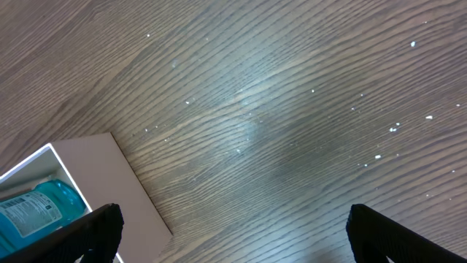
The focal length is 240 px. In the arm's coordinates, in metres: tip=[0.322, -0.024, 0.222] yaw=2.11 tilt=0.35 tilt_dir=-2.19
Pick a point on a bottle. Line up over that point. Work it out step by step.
Bottle: at (39, 211)
Going straight down, the gripper lands at: (257, 137)
Error right in the image: about -0.292 m
Error up in the image: about -0.100 m
Image right, in the arm's axes = (cos(yaw), sin(yaw)) = (cos(2.11), sin(2.11)) = (-0.513, 0.858)
Image up, in the arm's axes = (-sin(yaw), cos(yaw)) = (-0.858, -0.513)
Move = error right * image right + error up * image up = -0.292 * (-0.513, 0.858) + (-0.100) * (-0.858, -0.513) = (0.236, -0.199) m
New position = tip + move = (0.322, -0.024) + (0.236, -0.199) = (0.558, -0.223) m
Distance to move = sqrt(0.236^2 + (-0.199)^2) = 0.309 m
Lined up before moving (within 0.02 m)? 0.309 >= 0.02, so no
